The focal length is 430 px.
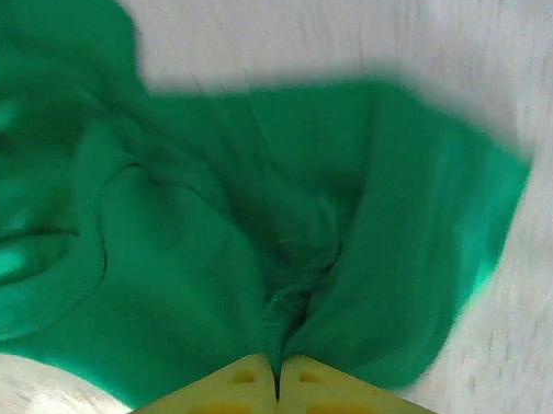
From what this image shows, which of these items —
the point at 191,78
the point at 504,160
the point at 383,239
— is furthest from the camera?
the point at 191,78

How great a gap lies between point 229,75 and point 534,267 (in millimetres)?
181

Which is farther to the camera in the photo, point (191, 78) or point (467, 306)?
point (191, 78)

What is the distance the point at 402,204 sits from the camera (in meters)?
0.193

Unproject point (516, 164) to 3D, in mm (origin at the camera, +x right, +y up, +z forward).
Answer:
(117, 21, 210)

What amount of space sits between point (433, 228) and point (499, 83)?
0.087m

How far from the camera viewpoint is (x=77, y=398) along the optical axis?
21.7 cm

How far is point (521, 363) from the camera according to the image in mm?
200

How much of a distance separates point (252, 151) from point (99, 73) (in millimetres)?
96

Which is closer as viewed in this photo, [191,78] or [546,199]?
[546,199]

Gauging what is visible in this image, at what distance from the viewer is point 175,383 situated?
19.0 cm

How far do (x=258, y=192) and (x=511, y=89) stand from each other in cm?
13.7

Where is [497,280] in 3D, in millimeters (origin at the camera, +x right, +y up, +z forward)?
(107, -36, 206)

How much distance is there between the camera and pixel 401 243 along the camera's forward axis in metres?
0.187

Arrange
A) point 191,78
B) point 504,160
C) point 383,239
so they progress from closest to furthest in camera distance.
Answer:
point 383,239 → point 504,160 → point 191,78

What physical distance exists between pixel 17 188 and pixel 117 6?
11.6cm

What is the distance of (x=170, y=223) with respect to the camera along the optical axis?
0.664 feet

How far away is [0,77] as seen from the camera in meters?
0.223

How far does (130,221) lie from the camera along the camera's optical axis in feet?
0.659

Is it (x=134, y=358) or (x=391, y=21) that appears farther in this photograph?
(x=391, y=21)

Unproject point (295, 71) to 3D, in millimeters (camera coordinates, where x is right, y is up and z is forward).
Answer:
(10, 71, 228)

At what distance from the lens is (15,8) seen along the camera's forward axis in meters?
0.240

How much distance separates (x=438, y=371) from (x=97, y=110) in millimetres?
216
